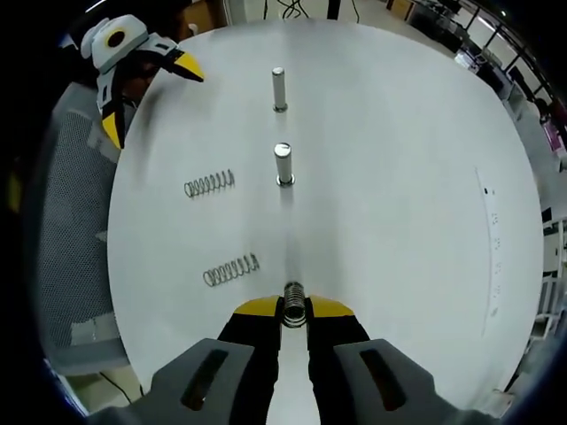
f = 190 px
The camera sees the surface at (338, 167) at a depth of 18.2 centimeters.
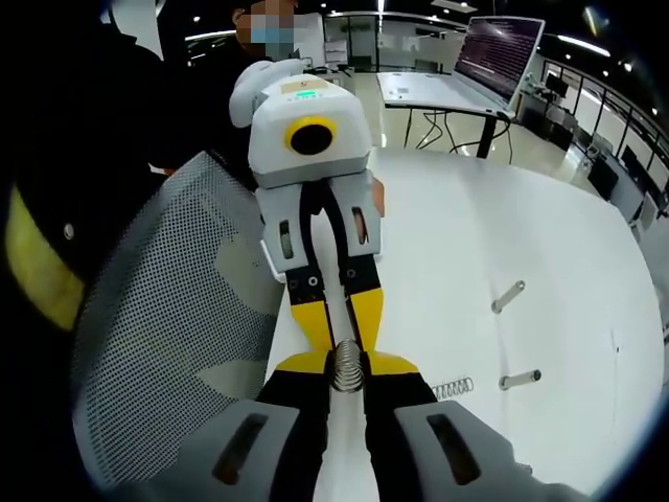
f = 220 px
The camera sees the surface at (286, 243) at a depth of 13.9 centimeters.
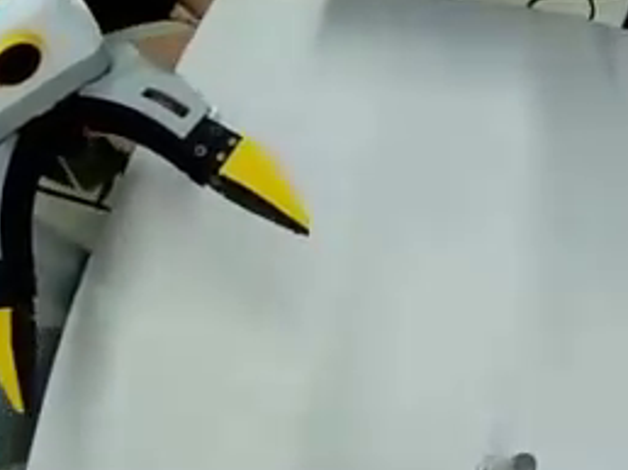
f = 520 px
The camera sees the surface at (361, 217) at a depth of 30.6 centimeters.
